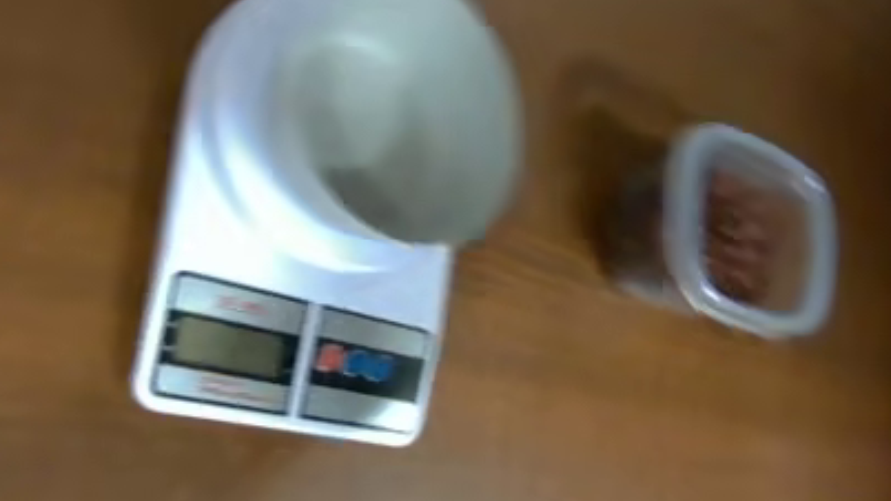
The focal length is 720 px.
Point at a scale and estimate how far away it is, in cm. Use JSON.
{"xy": [295, 298], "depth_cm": 33.1}
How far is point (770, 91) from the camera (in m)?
0.572
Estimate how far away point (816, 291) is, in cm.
44.4
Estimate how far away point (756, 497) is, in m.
0.558
